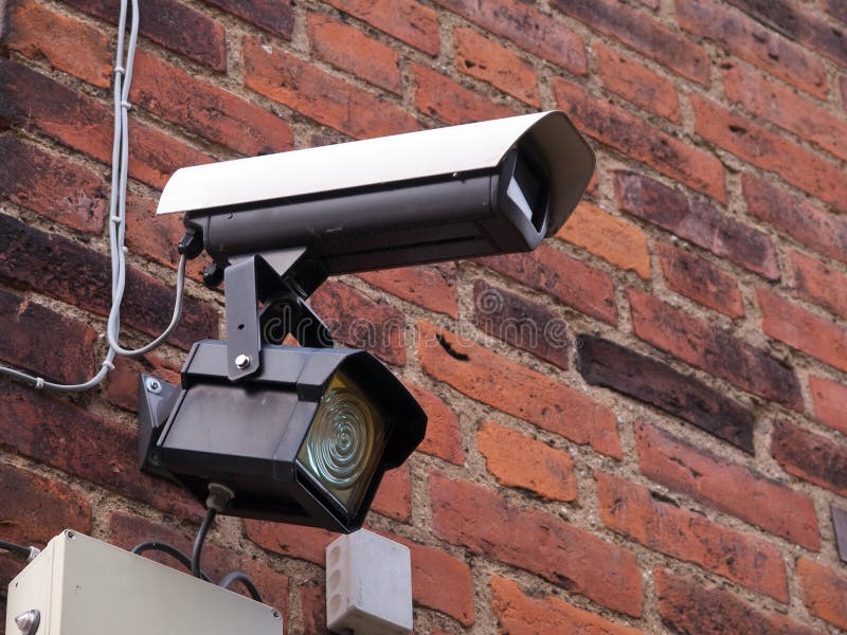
Question: Length of the red brick at column 536, row 544? Answer in m.
Answer: 0.23

Question: Length of the straight line joining the dark brick at column 664, row 389 and the ribbed glass lens at column 343, row 442? Answer in m.
Answer: 0.69

Question: Which one's nearer, the red brick at column 536, row 544 or the black cable at column 200, row 541?
Answer: black cable

Question: Which one's nearer, the ribbed glass lens or the dark brick at column 664, row 389?
Answer: ribbed glass lens

Question: The black cable at column 200, row 541 and the red brick at column 536, row 544: distance? Answer in m.
Answer: 0.46

